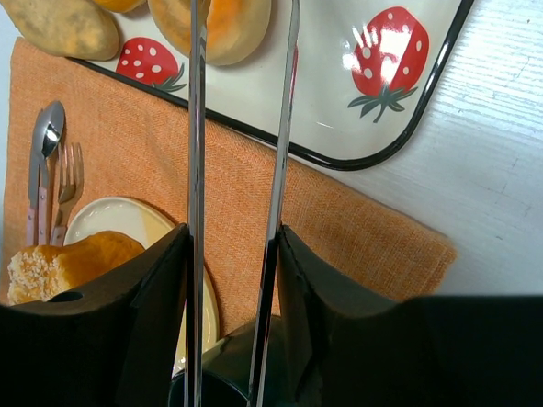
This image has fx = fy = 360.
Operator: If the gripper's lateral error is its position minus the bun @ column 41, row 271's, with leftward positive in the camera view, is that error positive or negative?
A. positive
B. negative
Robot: B
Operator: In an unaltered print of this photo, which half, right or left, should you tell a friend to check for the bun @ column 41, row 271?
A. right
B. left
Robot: B
